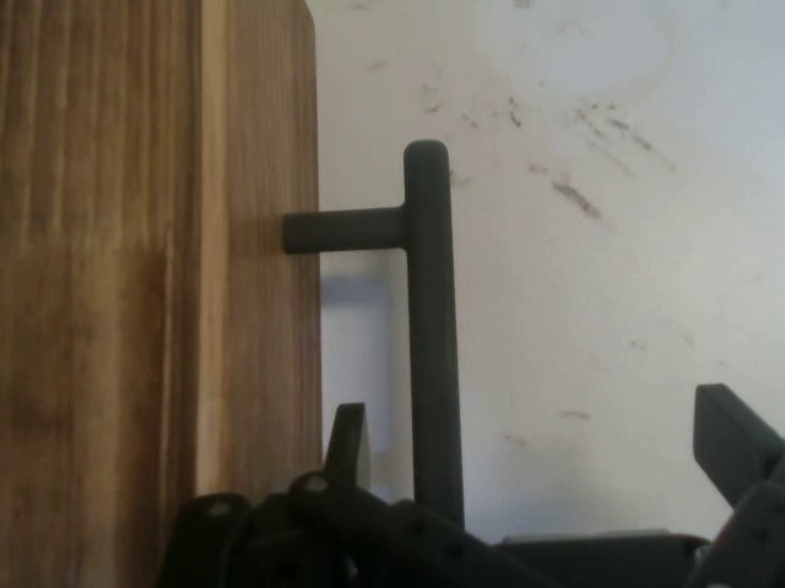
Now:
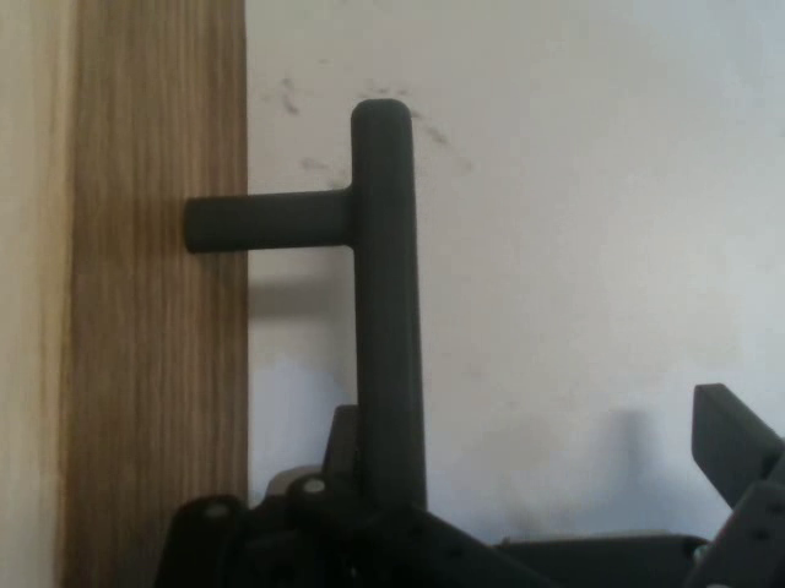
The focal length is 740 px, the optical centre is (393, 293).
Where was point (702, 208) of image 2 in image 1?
out of view
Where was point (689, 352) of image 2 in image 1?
out of view
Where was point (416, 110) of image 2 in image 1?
[628, 122]
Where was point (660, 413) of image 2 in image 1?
out of view
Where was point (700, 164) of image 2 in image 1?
out of view
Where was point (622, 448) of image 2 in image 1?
out of view
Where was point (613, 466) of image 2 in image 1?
out of view
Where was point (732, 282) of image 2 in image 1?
out of view
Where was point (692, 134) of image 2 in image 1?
out of view
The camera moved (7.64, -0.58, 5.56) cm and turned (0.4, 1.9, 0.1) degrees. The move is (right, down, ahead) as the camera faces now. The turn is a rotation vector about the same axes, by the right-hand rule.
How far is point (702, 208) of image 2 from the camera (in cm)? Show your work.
In image 1: out of view, so can't triangulate
Estimated depth ≈ 23.3 cm
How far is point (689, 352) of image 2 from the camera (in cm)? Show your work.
In image 1: out of view, so can't triangulate
Estimated depth ≈ 22.7 cm
